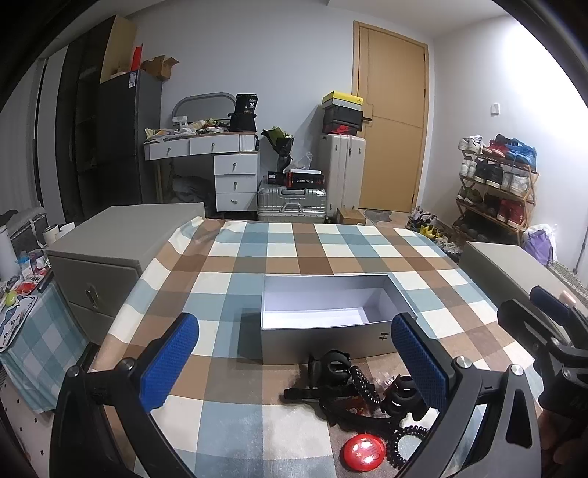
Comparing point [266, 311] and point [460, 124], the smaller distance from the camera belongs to point [266, 311].
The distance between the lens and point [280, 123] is 1.84 metres.
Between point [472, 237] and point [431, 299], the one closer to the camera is point [431, 299].
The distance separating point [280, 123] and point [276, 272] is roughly 1.87 metres.
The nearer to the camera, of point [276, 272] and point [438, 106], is point [276, 272].
